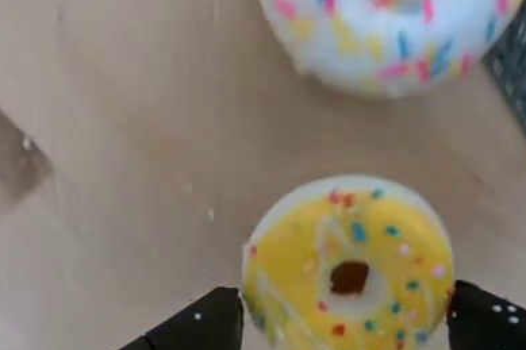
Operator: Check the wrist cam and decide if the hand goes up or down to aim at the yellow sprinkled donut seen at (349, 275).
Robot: Up.
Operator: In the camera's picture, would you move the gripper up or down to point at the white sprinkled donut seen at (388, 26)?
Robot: Up.
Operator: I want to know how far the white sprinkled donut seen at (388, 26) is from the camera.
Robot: Approx. 0.074 m.
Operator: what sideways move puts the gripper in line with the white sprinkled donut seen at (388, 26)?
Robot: Right 0.004 m.
